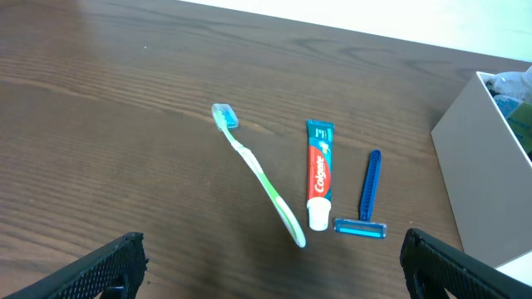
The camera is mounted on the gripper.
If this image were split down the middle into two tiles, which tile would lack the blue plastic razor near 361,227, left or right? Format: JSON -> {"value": "left"}
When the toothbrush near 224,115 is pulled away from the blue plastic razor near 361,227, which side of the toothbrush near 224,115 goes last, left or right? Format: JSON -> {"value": "right"}
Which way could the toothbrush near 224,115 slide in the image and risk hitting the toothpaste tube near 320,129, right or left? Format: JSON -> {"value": "right"}
